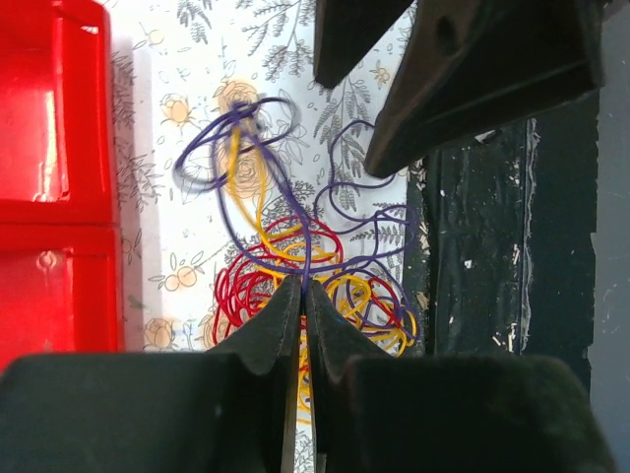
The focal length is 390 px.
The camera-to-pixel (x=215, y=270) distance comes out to 0.243 metres.
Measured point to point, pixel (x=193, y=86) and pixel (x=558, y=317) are 0.294 metres apart.
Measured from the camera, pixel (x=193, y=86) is 0.243 metres away.
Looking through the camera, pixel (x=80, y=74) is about 0.198 metres away.
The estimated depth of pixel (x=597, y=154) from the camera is 0.275 metres.
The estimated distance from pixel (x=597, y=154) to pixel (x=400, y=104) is 0.240 metres.
